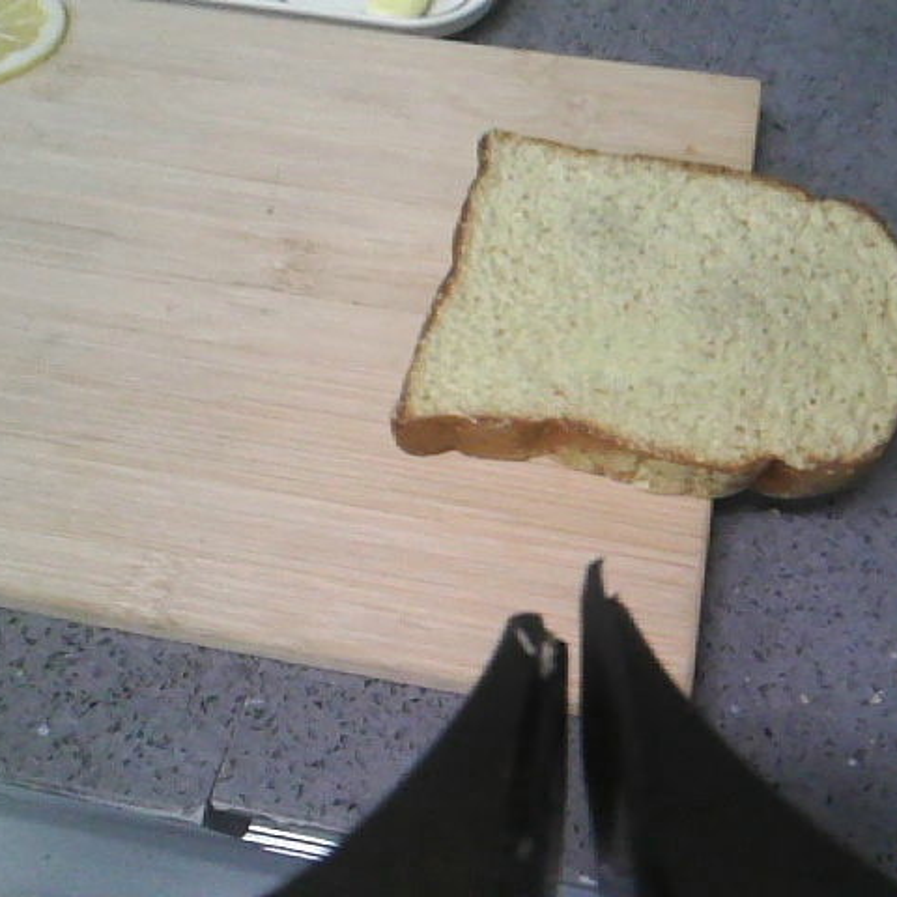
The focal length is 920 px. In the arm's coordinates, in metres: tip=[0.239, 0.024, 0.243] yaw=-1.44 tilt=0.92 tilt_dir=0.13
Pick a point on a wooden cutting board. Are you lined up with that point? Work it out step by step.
Wooden cutting board: at (212, 200)
Going straight down, the gripper lands at: (576, 679)
Offset right in the picture ≈ -0.118 m
Offset up in the picture ≈ 0.198 m
Picture right, in the arm's axes = (cos(yaw), sin(yaw)) = (cos(-1.44), sin(-1.44)) = (0.130, -0.991)
Picture up, in the arm's axes = (-sin(yaw), cos(yaw)) = (0.991, 0.130)
Move = offset right · picture right + offset up · picture up = -0.118 · (0.130, -0.991) + 0.198 · (0.991, 0.130) = (0.181, 0.143) m
Goal = tip + move = (0.239, 0.024) + (0.181, 0.143) = (0.420, 0.167) m
Distance to move = √(0.181² + 0.143²) = 0.231 m
Lined up (within 0.02 m)? 0.231 ≥ 0.02, so no
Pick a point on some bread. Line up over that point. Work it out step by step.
Bread: at (684, 327)
Going straight down, the gripper lands at: (576, 679)
Offset right in the picture ≈ 0.034 m
Offset up in the picture ≈ 0.131 m
Picture right, in the arm's axes = (cos(yaw), sin(yaw)) = (cos(-1.44), sin(-1.44)) = (0.130, -0.991)
Picture up, in the arm's axes = (-sin(yaw), cos(yaw)) = (0.991, 0.130)
Move = offset right · picture right + offset up · picture up = 0.034 · (0.130, -0.991) + 0.131 · (0.991, 0.130) = (0.134, -0.017) m
Goal = tip + move = (0.239, 0.024) + (0.134, -0.017) = (0.373, 0.007) m
Distance to move = √(0.134² + (-0.017)²) = 0.135 m
Already lined up (within 0.02 m)? 0.135 ≥ 0.02, so no
